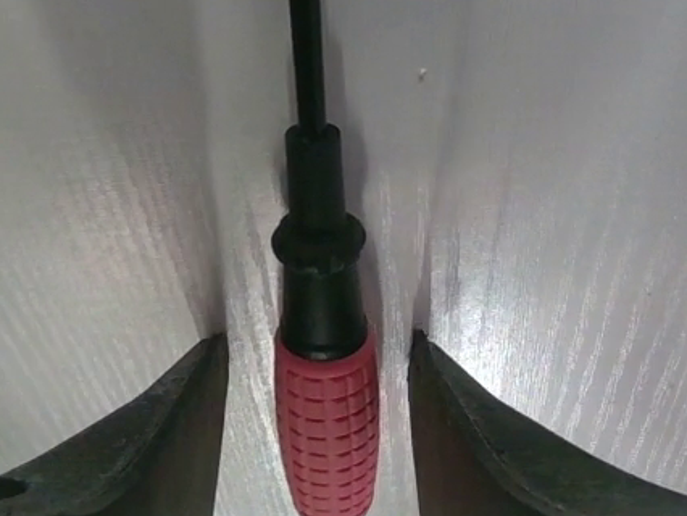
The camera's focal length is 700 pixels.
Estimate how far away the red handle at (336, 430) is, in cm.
14.1
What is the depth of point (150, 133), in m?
0.116
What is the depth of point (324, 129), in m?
0.110
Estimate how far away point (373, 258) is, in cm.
13.4
